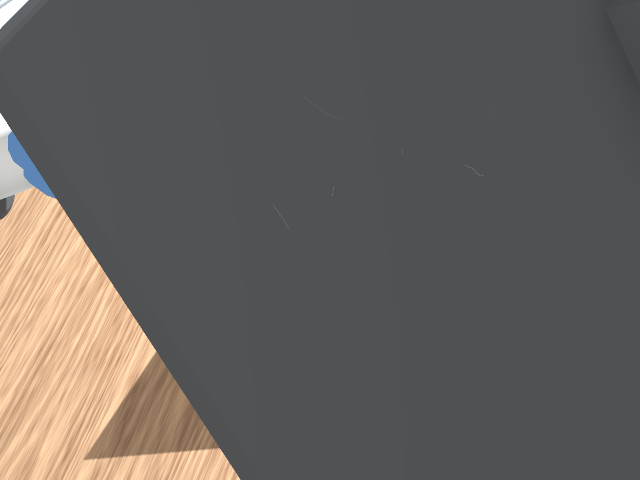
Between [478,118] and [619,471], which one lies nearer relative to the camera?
[478,118]

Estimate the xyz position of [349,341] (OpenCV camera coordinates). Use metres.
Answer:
(0.008, 0.029, 0.514)

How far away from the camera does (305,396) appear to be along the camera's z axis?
0.495 meters

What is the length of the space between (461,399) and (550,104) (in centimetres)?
11.9

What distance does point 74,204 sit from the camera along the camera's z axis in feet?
1.437

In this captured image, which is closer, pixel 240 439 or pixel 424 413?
pixel 240 439

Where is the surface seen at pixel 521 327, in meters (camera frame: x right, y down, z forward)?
(0.066, 0.029, 0.588)

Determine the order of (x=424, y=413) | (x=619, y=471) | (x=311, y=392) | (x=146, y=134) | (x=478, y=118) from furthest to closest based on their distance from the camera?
(x=619, y=471)
(x=478, y=118)
(x=424, y=413)
(x=311, y=392)
(x=146, y=134)

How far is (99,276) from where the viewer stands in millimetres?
1351

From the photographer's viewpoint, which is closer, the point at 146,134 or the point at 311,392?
the point at 146,134

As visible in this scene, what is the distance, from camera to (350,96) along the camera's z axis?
0.526 m

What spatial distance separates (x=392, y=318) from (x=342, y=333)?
2.5cm

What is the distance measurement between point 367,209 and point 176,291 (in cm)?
8.8

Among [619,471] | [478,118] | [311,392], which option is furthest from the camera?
[619,471]

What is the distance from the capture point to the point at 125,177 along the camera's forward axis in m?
0.448

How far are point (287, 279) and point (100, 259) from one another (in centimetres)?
6.6

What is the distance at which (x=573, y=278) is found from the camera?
2.025 ft

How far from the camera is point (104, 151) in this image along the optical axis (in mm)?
443

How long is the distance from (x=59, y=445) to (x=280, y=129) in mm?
711

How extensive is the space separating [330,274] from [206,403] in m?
0.063

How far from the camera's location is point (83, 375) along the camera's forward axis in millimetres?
1235

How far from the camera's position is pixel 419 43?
1.828ft

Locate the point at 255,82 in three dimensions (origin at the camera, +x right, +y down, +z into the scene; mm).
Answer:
(-18, -43, 492)
